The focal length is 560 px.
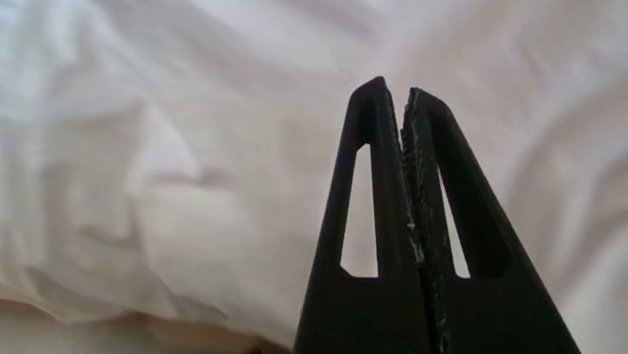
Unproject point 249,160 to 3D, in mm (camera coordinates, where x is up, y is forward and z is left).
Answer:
(15, 498, 56)

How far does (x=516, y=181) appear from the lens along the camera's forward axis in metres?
0.34

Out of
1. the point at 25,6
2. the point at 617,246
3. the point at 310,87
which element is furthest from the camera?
the point at 25,6

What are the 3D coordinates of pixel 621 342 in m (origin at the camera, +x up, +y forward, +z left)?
(-0.094, 0.312, -0.174)

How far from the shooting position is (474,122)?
364 millimetres

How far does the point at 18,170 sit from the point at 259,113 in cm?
27.6

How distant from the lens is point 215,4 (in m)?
0.57

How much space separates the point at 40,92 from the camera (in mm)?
605

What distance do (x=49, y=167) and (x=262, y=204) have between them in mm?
243

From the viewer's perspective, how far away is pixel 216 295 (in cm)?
53.5

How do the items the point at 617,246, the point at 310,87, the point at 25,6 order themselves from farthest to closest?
the point at 25,6 > the point at 310,87 > the point at 617,246

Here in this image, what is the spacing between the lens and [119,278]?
629 millimetres

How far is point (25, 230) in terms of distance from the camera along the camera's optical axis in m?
0.61

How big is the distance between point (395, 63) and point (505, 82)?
8.5cm

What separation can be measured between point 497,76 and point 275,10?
0.841 ft

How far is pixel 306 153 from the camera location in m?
0.48

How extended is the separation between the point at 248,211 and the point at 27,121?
0.27 metres

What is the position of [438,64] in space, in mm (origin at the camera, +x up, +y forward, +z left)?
(80, 392, -89)

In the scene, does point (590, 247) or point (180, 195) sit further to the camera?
point (180, 195)

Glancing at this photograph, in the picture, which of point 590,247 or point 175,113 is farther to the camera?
point 175,113

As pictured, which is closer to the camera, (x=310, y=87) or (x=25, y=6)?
(x=310, y=87)

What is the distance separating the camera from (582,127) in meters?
0.33

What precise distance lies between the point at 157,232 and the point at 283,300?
0.14 meters
